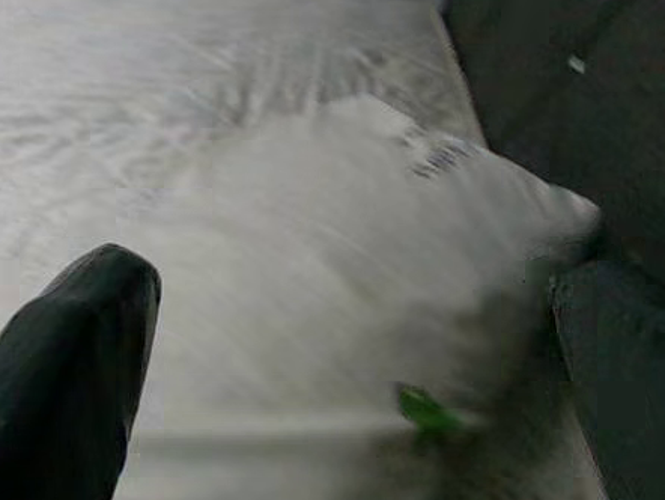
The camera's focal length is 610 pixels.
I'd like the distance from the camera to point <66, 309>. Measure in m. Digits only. 0.073
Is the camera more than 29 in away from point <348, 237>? no
